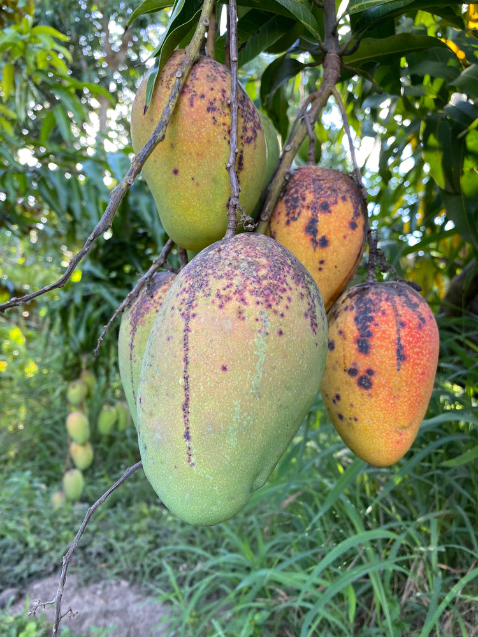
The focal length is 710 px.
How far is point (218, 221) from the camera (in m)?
0.368
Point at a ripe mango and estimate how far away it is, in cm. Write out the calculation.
Pixel: (229, 376)
Endpoints: (186, 518), (267, 238)
Apparent size = sqrt((267 - 186)^2 + (518 - 238)^2) = 291 px
Actual size: about 12.9 cm
Depth = focal length * actual size / apparent size = 710 * 12.9 / 291 = 31.5 cm
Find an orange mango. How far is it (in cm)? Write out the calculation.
Pixel: (379, 368)
Endpoints: (374, 464), (385, 283)
Apparent size = sqrt((385 - 374)^2 + (464 - 283)^2) = 181 px
Actual size: about 9.7 cm
Depth = focal length * actual size / apparent size = 710 * 9.7 / 181 = 38.0 cm
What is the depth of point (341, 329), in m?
0.385
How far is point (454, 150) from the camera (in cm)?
54.3
